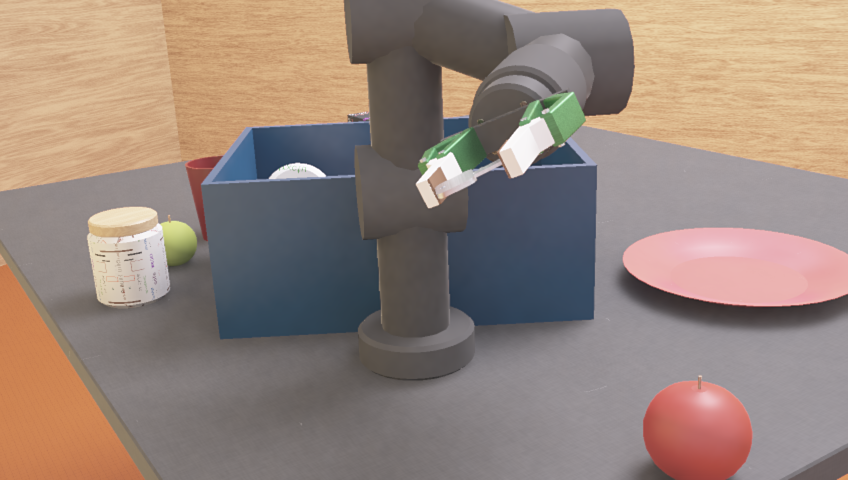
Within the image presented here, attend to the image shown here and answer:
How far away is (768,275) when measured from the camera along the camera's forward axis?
1046 mm

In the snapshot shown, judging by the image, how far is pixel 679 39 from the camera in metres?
3.162

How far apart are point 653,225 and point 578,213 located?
377mm

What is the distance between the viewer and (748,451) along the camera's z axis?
0.642 metres

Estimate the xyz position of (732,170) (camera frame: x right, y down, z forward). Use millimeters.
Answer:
(530, -119, 1529)

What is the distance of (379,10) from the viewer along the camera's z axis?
73.7cm

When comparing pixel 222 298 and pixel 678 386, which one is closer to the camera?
pixel 678 386

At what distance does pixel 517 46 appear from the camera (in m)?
0.695

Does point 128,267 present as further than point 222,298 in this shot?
Yes

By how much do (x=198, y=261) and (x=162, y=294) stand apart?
0.138 metres

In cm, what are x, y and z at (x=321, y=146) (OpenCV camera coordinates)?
(-13.6, -12.4, 118.1)

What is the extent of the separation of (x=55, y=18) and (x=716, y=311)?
11.525ft

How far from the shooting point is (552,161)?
111.3 cm

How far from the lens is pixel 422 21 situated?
2.437ft

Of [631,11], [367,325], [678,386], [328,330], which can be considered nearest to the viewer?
[678,386]

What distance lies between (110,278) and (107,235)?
0.051m

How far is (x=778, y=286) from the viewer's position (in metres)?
1.013

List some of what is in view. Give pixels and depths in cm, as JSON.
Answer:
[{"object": "plate", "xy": [740, 267], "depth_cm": 107.5}]
